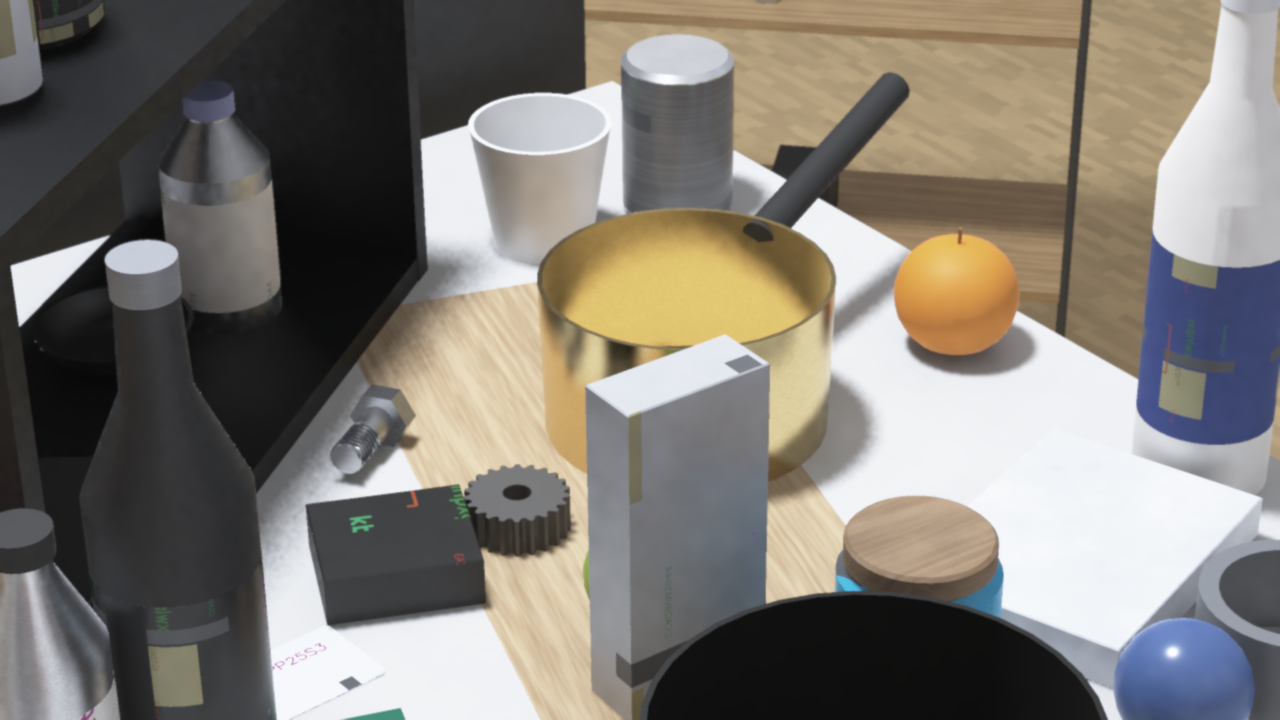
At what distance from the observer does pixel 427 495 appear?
148.1cm

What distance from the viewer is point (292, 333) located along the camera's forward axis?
65.36 inches

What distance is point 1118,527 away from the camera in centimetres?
145.5

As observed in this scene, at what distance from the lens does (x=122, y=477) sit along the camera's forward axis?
1.165 metres

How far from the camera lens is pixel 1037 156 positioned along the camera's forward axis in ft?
11.809

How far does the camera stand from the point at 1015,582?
55.58 inches

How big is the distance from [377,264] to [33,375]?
0.235 metres

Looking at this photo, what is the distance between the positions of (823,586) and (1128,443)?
0.232 meters

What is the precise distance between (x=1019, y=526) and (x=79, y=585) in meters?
0.494

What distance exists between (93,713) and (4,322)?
18.2cm

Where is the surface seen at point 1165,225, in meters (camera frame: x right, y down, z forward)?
(0.279, -0.071, 1.457)

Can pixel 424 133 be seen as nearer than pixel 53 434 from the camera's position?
No

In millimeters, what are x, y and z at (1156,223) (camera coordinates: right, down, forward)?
(277, -73, 1469)

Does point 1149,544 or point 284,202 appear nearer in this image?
point 1149,544

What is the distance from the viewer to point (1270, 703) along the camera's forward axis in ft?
4.401

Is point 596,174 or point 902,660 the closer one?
point 902,660

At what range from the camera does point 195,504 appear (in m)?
1.167
